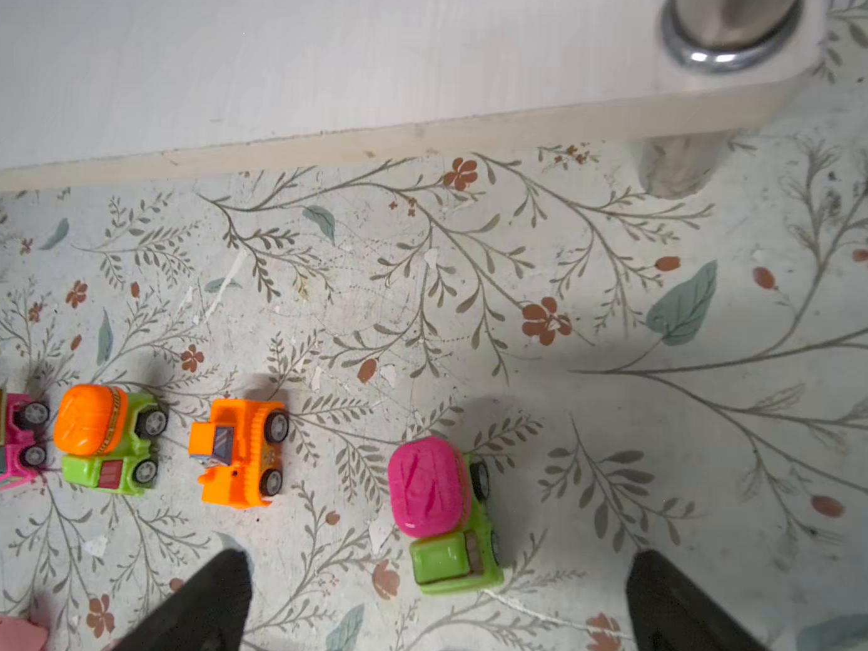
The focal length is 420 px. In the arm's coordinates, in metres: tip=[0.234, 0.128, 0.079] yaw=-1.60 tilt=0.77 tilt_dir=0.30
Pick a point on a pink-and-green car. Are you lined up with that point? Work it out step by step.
Pink-and-green car: at (438, 506)
Spot straight below the gripper: (482, 530)
Gap right in the image ≈ -0.011 m
Gap up in the image ≈ 0.009 m
Image right, in the arm's axes = (cos(yaw), sin(yaw)) = (cos(-1.60), sin(-1.60)) = (-0.029, -1.000)
Image up, in the arm's axes = (-sin(yaw), cos(yaw)) = (1.000, -0.029)
Move = gap right * image right + gap up * image up = -0.011 * (-0.029, -1.000) + 0.009 * (1.000, -0.029) = (0.009, 0.011) m
Goal = tip + move = (0.234, 0.128) + (0.009, 0.011) = (0.243, 0.139) m
Length of the move = sqrt(0.009^2 + 0.011^2) = 0.014 m
Lined up (within 0.02 m)? 0.014 < 0.02, so yes
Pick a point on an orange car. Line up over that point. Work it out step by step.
Orange car: at (237, 449)
Spot straight below the gripper: (482, 530)
Gap right in the image ≈ -0.103 m
Gap up in the image ≈ 0.025 m
Image right, in the arm's axes = (cos(yaw), sin(yaw)) = (cos(-1.60), sin(-1.60)) = (-0.029, -1.000)
Image up, in the arm's axes = (-sin(yaw), cos(yaw)) = (1.000, -0.029)
Move = gap right * image right + gap up * image up = -0.103 * (-0.029, -1.000) + 0.025 * (1.000, -0.029) = (0.028, 0.102) m
Goal = tip + move = (0.234, 0.128) + (0.028, 0.102) = (0.262, 0.230) m
Length of the move = sqrt(0.028^2 + 0.102^2) = 0.106 m
Lined up already (within 0.02 m)? 0.106 >= 0.02, so no
